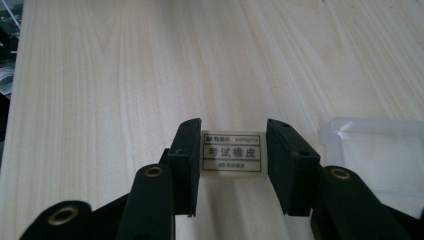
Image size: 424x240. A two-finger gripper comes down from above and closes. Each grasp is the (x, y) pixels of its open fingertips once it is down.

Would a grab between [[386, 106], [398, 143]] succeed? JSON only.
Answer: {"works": false, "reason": "slips"}

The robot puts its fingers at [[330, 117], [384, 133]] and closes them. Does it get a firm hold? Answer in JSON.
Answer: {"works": false, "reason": "slips"}

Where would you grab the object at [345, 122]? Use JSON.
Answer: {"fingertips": [[352, 106], [363, 143]]}

